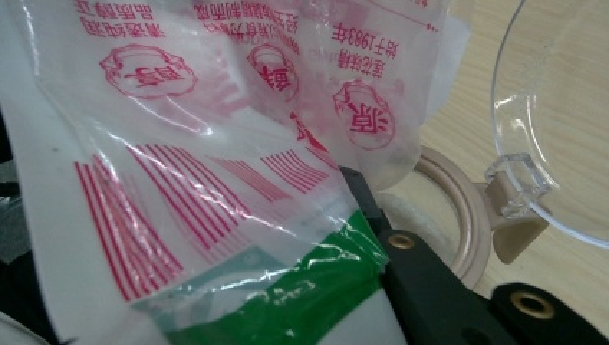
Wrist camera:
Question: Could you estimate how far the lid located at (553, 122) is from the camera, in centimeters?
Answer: 24.0

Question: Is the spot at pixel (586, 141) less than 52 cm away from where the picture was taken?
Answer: yes

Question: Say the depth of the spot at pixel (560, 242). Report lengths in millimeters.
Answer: 193

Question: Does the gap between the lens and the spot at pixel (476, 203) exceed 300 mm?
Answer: no

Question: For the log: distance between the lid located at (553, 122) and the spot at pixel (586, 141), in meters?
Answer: 0.025

